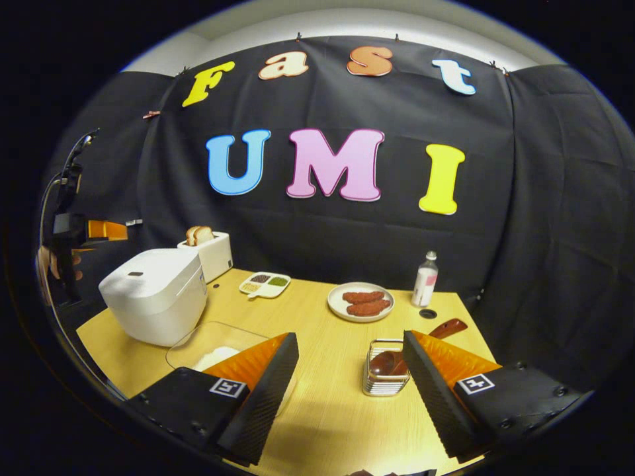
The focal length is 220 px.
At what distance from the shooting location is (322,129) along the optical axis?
0.739m

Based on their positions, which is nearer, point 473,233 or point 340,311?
point 340,311

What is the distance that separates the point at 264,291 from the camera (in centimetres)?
67.5

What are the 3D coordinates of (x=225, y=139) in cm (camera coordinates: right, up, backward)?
(-42.2, 49.2, -78.0)

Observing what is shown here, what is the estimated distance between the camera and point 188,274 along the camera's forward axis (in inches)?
18.50

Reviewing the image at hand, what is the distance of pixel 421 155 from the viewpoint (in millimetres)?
713

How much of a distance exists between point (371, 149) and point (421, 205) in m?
0.321

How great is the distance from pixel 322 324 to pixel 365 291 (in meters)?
0.220

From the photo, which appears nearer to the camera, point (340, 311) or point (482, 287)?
point (340, 311)

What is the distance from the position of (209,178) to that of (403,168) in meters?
0.833

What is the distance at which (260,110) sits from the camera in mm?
734

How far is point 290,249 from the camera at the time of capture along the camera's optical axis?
0.885 m

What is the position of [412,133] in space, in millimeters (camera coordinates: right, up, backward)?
(364, 488, -693)

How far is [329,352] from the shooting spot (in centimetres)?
41.5

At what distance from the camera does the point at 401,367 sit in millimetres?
264

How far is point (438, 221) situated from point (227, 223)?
907 mm

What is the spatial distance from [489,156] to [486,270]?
62.1 cm

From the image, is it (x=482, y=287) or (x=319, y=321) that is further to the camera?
(x=482, y=287)

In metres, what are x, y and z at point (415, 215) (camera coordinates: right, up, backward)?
(0.388, 0.103, -0.774)

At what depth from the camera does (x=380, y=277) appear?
0.856 meters

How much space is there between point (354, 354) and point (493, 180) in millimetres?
956

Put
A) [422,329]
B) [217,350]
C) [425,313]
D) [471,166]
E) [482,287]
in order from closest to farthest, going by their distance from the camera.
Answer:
[217,350]
[422,329]
[425,313]
[471,166]
[482,287]

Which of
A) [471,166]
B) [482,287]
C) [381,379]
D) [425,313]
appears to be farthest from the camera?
[482,287]
